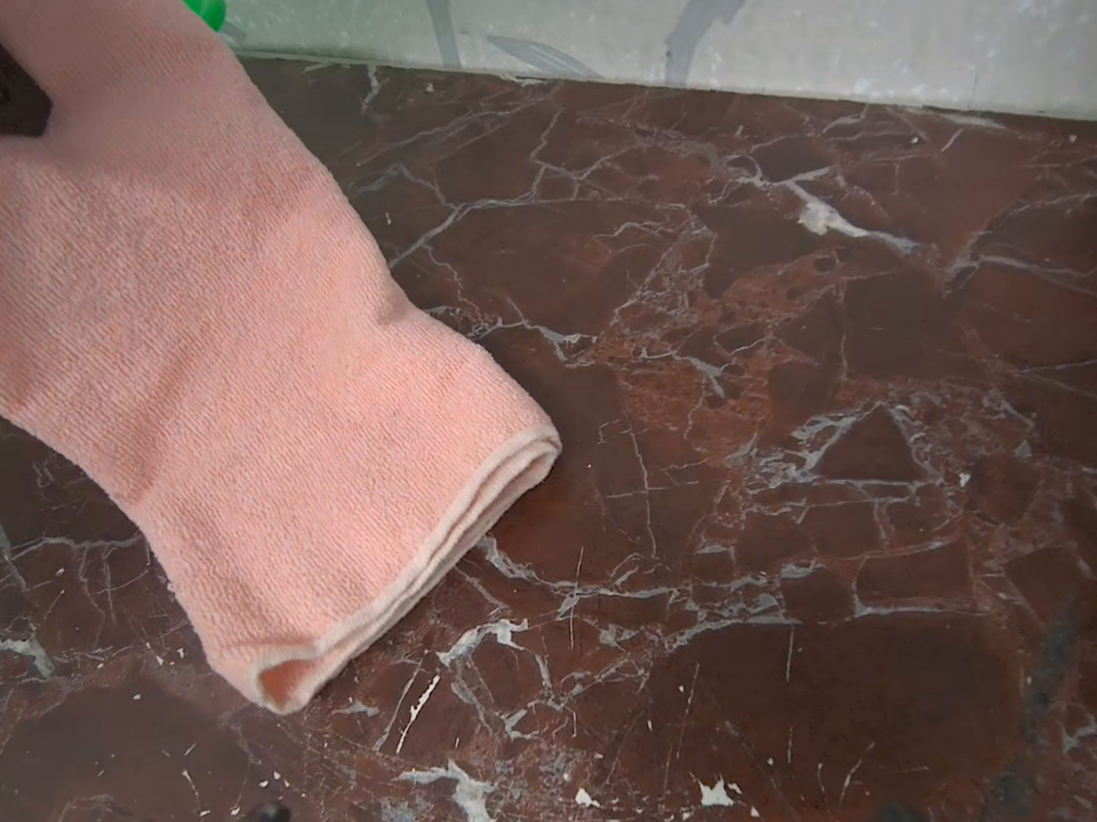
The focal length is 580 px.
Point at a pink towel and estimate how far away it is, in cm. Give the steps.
Location: (136, 271)
Endpoints: (26, 428), (305, 149)
Size in pixels = √((305 - 26)² + (428 - 149)²) = 395 px
Physical size ≈ 16.3 cm
Depth = focal length × physical size / size in pixels = 580 × 16.3 / 395 = 23.9 cm
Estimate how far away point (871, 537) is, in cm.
24.9
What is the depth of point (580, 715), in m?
0.24
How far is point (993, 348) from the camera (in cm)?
27.8
